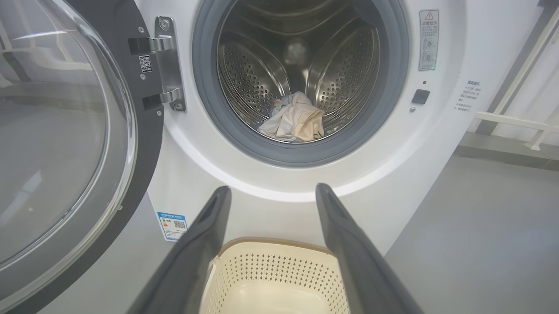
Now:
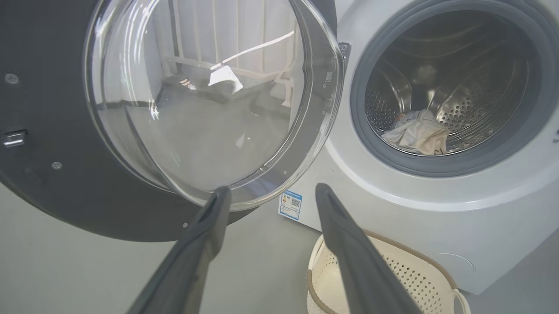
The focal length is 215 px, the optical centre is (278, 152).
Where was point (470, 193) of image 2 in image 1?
[348, 175]
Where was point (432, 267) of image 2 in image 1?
[332, 257]
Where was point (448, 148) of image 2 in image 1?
[327, 129]
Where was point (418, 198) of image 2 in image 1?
[303, 189]
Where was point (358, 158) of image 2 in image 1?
[232, 160]
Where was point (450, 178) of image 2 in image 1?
[328, 163]
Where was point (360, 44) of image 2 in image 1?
[185, 18]
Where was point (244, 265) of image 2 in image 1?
out of view
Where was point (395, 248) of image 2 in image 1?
[292, 249]
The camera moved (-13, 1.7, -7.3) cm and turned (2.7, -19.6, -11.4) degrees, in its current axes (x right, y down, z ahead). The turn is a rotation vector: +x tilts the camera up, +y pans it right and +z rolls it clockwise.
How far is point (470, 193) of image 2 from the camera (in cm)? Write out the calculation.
Same point in image 1: (348, 175)
Lens distortion: too large to triangulate
Depth ≈ 39.9 cm
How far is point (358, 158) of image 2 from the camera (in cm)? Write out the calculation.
Same point in image 1: (232, 160)
Lens distortion: small
Without the rotation = (232, 160) rotated by (-2.7, 19.6, 11.4) degrees = (304, 168)
Shift in x = 304 − 358 = -54 px
Pixels from centre = 304 − 278 = 26 px
Depth = (focal length × move right − pixels from centre × move ahead) ÷ shift = (215 × (-13) − 26 × (-7.3)) ÷ (-54) = (-2795 − (-189.8)) ÷ (-54) = -2605.2 ÷ (-54) = 48.2 cm
